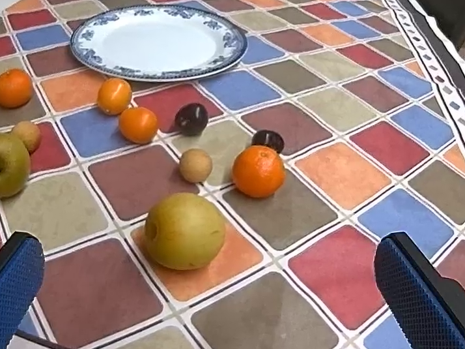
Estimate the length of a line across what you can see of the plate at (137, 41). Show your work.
Real size ~ 21.7 cm
Edge pixels: (70, 45), (245, 41)
Size in pixels = sqrt((245 - 70)**2 + (45 - 41)**2) = 175 px
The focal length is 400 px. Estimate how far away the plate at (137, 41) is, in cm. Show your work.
Distance = focal length * real size / size in pixels = 400 * 21.7 / 175 = 49.6 cm
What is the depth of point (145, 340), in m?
0.203
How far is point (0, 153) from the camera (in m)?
0.259
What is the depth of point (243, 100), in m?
0.415
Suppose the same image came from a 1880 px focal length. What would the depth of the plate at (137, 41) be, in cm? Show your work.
Distance = focal length * real size / size in pixels = 1880 * 21.7 / 175 = 233.1 cm
